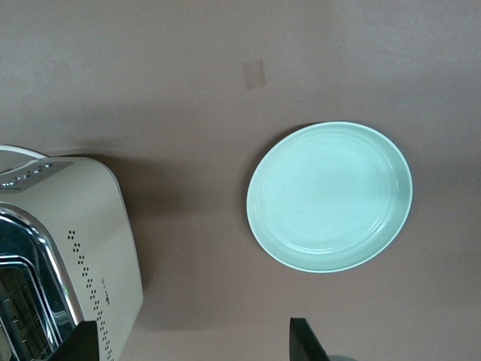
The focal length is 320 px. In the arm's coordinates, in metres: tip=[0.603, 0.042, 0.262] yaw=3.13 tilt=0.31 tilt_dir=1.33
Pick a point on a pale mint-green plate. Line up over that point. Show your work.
Pale mint-green plate: pixel (329, 194)
Spot straight below the gripper: (222, 171)
Offset right in the image ≈ 0.135 m
Offset up in the image ≈ -0.028 m
Image right, in the arm's axes = (cos(yaw), sin(yaw)) = (cos(3.13), sin(3.13)) = (-1.000, 0.012)
Image up, in the arm's axes = (-sin(yaw), cos(yaw)) = (-0.012, -1.000)
Move = offset right × image right + offset up × image up = 0.135 × (-1.000, 0.012) + (-0.028) × (-0.012, -1.000) = (-0.135, 0.030) m
Goal = tip + move = (0.603, 0.042) + (-0.135, 0.030) = (0.468, 0.072) m
Length of the move = √((-0.135)² + 0.030²) = 0.138 m
Lined up before the move (within 0.02 m)? 0.138 ≥ 0.02, so no
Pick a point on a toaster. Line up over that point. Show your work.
Toaster: pixel (40, 240)
Spot straight below the gripper: (222, 171)
Offset right in the image ≈ -0.137 m
Offset up in the image ≈ -0.003 m
Image right, in the arm's axes = (cos(yaw), sin(yaw)) = (cos(3.13), sin(3.13)) = (-1.000, 0.012)
Image up, in the arm's axes = (-sin(yaw), cos(yaw)) = (-0.012, -1.000)
Move = offset right × image right + offset up × image up = -0.137 × (-1.000, 0.012) + (-0.003) × (-0.012, -1.000) = (0.137, 0.001) m
Goal = tip + move = (0.603, 0.042) + (0.137, 0.001) = (0.740, 0.043) m
Length of the move = √(0.137² + 0.001²) = 0.137 m
Lined up before the move (within 0.02 m)? 0.137 ≥ 0.02, so no
